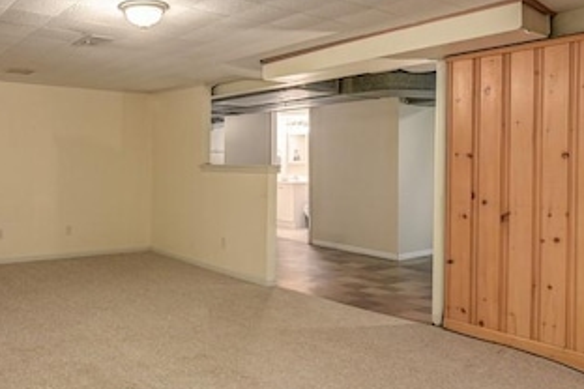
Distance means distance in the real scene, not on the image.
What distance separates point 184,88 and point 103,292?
2936 millimetres

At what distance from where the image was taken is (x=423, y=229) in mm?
7879

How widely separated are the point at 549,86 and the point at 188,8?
2389mm

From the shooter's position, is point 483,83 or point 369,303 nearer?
point 483,83

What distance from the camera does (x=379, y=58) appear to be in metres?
4.15

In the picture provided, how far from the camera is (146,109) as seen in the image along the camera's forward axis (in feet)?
23.5

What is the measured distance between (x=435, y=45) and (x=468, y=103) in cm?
61

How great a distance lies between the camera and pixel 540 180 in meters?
3.94

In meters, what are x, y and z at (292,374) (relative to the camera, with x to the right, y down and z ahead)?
(-0.03, 1.05, 3.26)

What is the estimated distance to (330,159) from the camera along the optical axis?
8.34 metres

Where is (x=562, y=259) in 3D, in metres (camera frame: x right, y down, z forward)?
(1.65, 0.39, 3.89)

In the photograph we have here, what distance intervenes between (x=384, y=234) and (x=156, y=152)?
3.31m

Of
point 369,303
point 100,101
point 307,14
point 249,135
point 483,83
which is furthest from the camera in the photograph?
point 249,135

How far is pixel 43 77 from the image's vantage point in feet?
18.2

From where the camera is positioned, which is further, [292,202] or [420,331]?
[292,202]

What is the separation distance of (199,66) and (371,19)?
6.72 feet

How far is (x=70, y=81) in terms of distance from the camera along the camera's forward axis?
19.3 ft

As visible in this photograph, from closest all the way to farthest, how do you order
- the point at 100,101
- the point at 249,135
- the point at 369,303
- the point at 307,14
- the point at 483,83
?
the point at 307,14
the point at 483,83
the point at 369,303
the point at 100,101
the point at 249,135

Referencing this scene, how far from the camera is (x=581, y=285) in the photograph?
12.6ft

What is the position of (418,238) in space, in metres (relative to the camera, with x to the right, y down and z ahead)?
(1.61, 0.57, 7.79)

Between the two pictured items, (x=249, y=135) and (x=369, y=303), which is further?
(x=249, y=135)

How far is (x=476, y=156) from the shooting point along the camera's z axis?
4223mm

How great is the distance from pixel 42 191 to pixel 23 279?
1.42 metres
